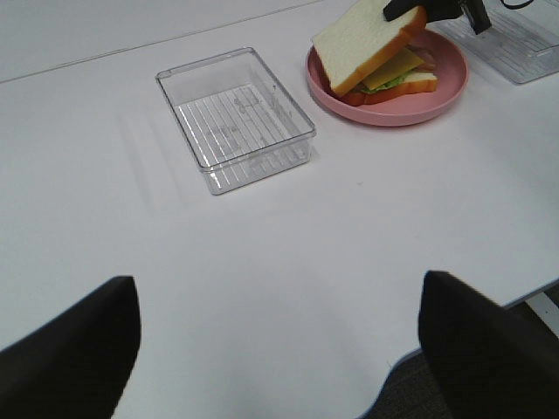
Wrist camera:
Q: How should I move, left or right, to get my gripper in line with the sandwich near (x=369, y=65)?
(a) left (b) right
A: (b)
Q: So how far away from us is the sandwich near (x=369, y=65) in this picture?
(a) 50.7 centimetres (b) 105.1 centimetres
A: (a)
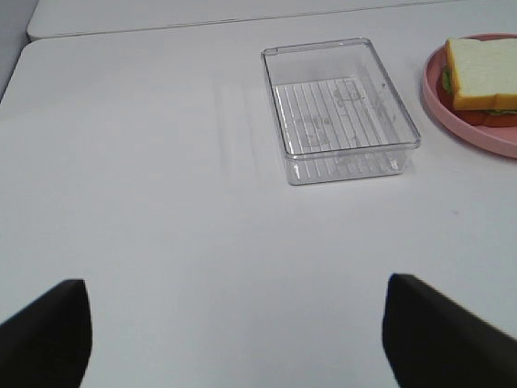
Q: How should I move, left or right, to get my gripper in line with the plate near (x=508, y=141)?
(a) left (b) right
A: (b)
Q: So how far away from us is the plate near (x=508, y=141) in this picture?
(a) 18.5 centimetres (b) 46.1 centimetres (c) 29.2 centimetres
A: (b)
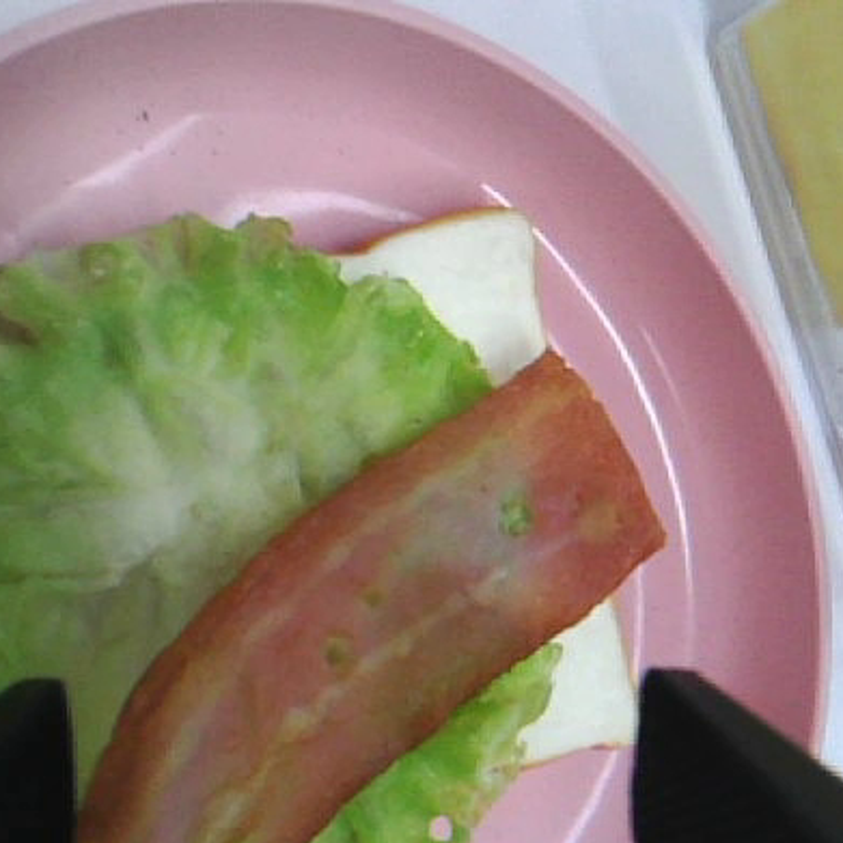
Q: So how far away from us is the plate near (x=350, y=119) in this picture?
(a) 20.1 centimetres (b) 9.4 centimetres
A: (a)
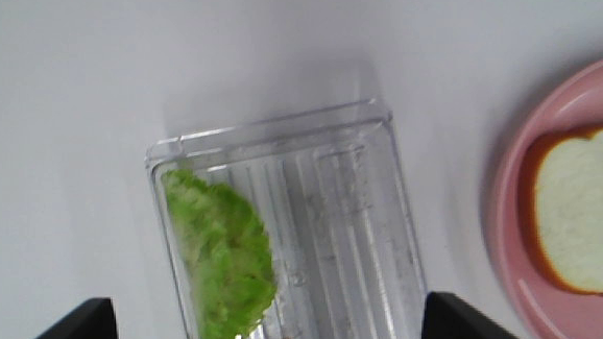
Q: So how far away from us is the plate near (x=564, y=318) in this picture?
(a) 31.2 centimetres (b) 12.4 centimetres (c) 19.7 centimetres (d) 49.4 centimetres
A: (a)
